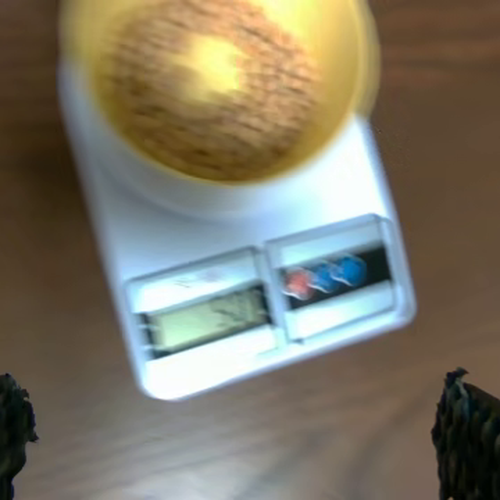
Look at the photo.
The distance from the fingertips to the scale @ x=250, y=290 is 0.136 m.
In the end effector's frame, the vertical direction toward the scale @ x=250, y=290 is down.
